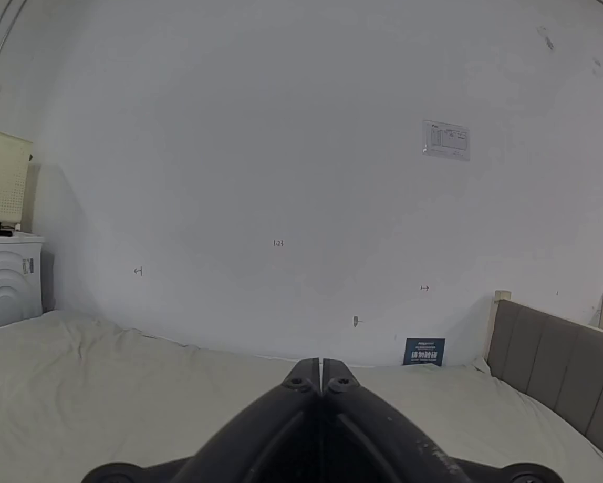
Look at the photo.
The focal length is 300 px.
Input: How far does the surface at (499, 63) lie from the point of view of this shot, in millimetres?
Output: 1110 millimetres
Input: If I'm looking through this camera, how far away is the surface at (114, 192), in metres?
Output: 1.264 metres
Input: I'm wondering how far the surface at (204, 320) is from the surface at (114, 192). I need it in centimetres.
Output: 75.5 centimetres
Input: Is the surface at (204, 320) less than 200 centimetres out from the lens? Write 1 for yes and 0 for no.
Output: 1
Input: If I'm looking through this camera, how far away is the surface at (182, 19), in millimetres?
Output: 1234 millimetres
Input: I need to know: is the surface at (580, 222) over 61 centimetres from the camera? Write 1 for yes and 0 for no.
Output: 1
